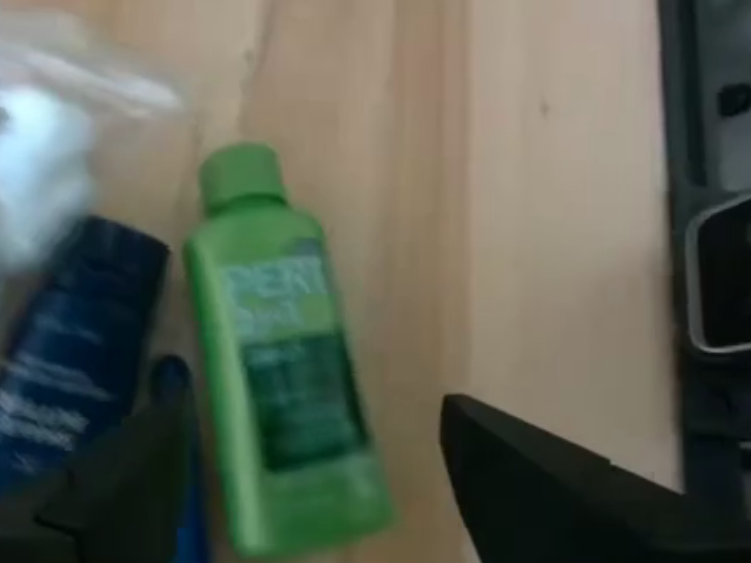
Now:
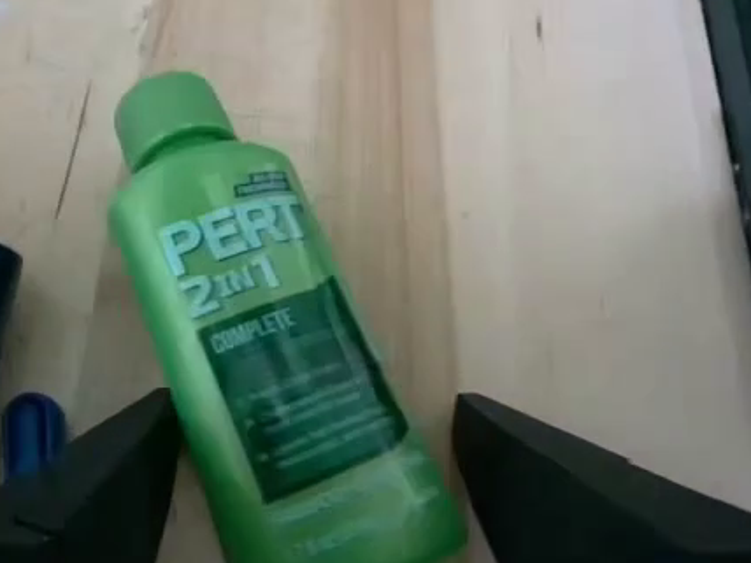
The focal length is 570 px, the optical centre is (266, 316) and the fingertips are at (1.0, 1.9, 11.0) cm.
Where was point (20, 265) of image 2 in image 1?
[170, 256]
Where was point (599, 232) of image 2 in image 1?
[573, 268]
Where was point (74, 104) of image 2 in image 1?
[193, 124]
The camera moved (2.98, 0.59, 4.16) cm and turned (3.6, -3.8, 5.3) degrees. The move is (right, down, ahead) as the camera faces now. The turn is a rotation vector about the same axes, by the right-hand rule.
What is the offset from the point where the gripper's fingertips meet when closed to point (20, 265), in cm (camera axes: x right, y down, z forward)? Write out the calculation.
Match in image 1: (170, 256)
Lens distortion: small
Without the rotation = (170, 256) rotated by (-3.6, 3.8, -5.3) degrees = (205, 300)
Parallax in x = 205 − 20 = 185 px
Pixels from centre = 205 − 266 = -61 px
Depth = (focal length × move right − pixels from centre × move ahead) ÷ parallax = (570 × 2.98 − (-61) × 4.16) ÷ 185 = (1698.6 − (-253.76)) ÷ 185 = 1952.36 ÷ 185 = 10.6 cm
Right of the camera = (x − centre x) × depth ÷ focal length = (20 − 266) × 10.6 ÷ 570 = -4.6 cm
Down from the camera = (y − centre y) × depth ÷ focal length = (265 − 316) × 10.6 ÷ 570 = -0.9 cm
From the fingertips = (right, down, depth) − fingertips = (-4.6, -0.9, 10.6) − (1.0, 1.9, 11.0) = (-5.6, -2.8, -0.4) cm
Would the fingertips close on that exact spot? no
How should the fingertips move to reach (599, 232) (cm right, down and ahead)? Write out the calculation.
Match in image 1: (573, 268)
Lens distortion: small
Without the rotation = (573, 268) rotated by (-3.6, 3.8, -5.3) degrees = (618, 272)
Parallax in y = 272 − 232 = 40 px
Pixels from centre = 272 − 316 = -44 px
Depth = (focal length × move down − pixels from centre × move ahead) ÷ parallax = (570 × 0.59 − (-44) × 4.16) ÷ 40 = (336.3 − (-183.04)) ÷ 40 = 519.34 ÷ 40 = 13.0 cm
Right of the camera = (x − centre x) × depth ÷ focal length = (599 − 266) × 13.0 ÷ 570 = 7.6 cm
Down from the camera = (y − centre y) × depth ÷ focal length = (232 − 316) × 13.0 ÷ 570 = -1.9 cm
From the fingertips = (right, down, depth) − fingertips = (7.6, -1.9, 13.0) − (1.0, 1.9, 11.0) = (6.6, -3.8, 2.0) cm
Would the fingertips close on that exact spot? no
